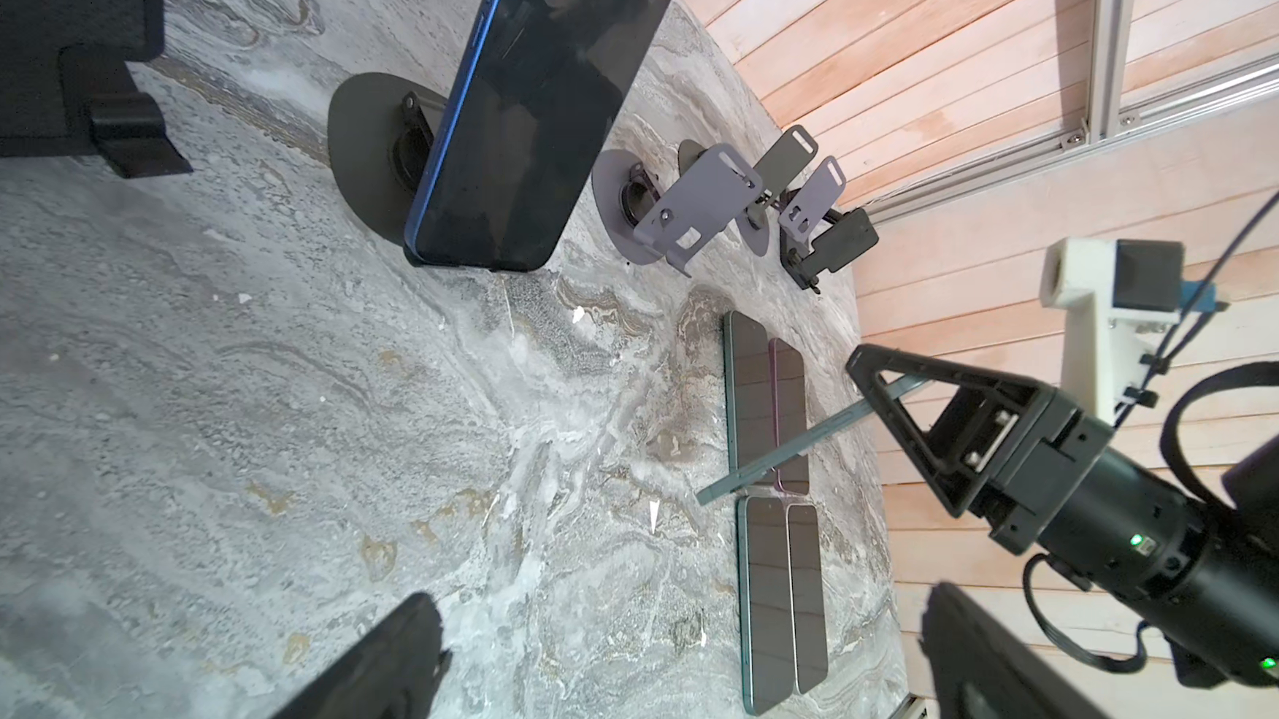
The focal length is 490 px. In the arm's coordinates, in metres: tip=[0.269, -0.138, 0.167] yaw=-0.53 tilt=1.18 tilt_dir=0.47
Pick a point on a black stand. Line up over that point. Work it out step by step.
Black stand: pixel (385, 112)
Where the gripper would land: (350, 590)
Error right in the picture ~ -0.035 m, after correcting for the viewing angle (in raw pixels, the point is right of the landing spot)
Error up in the picture ~ 0.184 m
Picture right, in the arm's axes = (cos(yaw), sin(yaw)) = (cos(-0.53), sin(-0.53)) = (0.863, -0.506)
Picture up, in the arm's axes = (-sin(yaw), cos(yaw)) = (0.506, 0.863)
Move = error right * picture right + error up * picture up = -0.035 * (0.863, -0.506) + 0.184 * (0.506, 0.863) = (0.063, 0.177) m
Target = tip + move = (0.269, -0.138) + (0.063, 0.177) = (0.332, 0.039) m
Distance to move = sqrt(0.063**2 + 0.177**2) = 0.188 m
Lined up before the move (within 0.02 m)? 0.188 >= 0.02, so no
